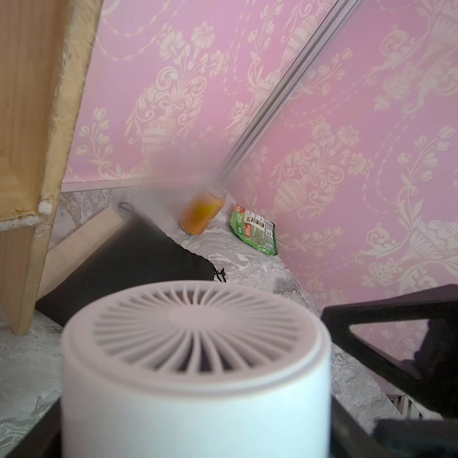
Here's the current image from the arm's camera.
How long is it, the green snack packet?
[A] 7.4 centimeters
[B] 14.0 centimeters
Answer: B
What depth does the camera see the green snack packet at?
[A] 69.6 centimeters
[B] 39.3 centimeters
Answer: A
